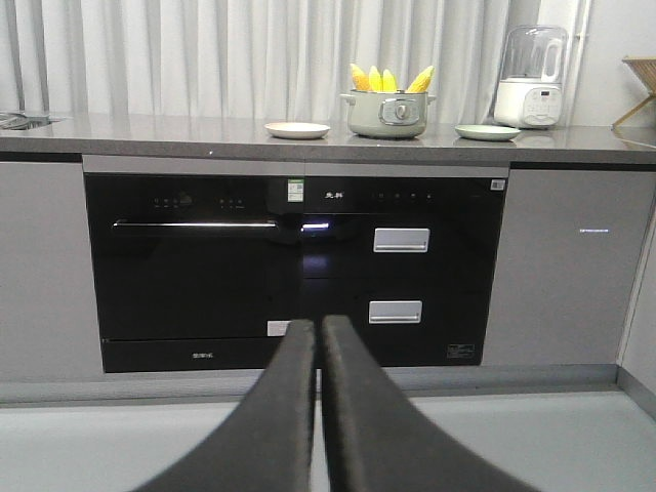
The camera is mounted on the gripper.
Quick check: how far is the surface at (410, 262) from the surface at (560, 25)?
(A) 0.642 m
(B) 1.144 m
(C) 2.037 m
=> B
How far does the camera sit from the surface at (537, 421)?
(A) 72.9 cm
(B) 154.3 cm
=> B
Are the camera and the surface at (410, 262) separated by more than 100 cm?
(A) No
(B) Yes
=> B
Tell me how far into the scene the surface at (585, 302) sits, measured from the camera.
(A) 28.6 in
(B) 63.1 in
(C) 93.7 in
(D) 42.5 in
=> B
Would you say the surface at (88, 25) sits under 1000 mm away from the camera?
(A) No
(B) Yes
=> A
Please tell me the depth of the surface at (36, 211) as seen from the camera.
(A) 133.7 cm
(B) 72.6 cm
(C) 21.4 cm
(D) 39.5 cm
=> A
